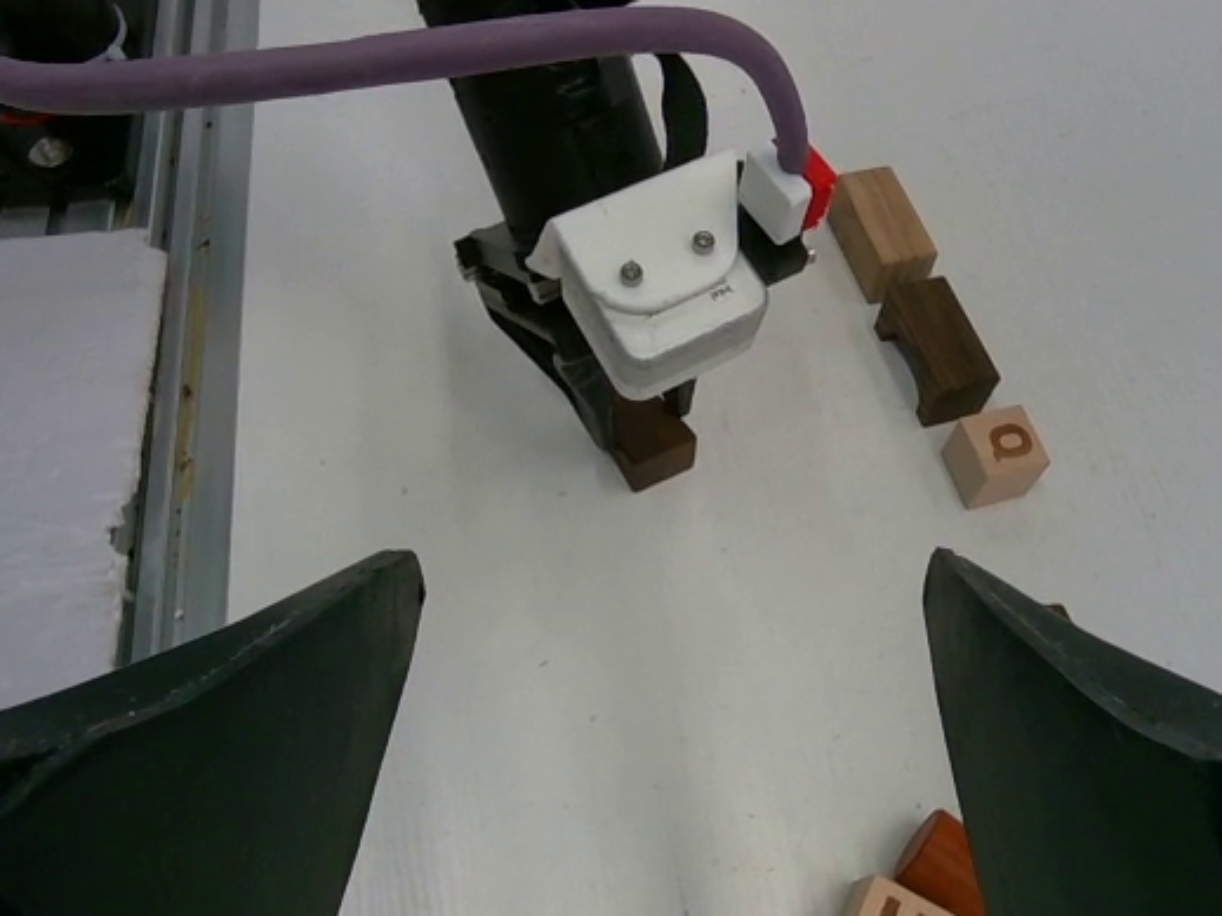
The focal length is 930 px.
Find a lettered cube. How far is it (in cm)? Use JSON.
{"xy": [994, 458], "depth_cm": 38.0}
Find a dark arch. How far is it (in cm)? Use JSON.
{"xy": [935, 347], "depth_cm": 40.5}
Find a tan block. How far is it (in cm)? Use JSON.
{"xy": [884, 231], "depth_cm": 43.5}
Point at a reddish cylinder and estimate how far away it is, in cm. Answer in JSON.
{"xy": [945, 867], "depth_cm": 30.4}
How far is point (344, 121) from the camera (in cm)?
48.6
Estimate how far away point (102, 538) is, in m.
0.362
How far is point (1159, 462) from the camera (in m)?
0.420
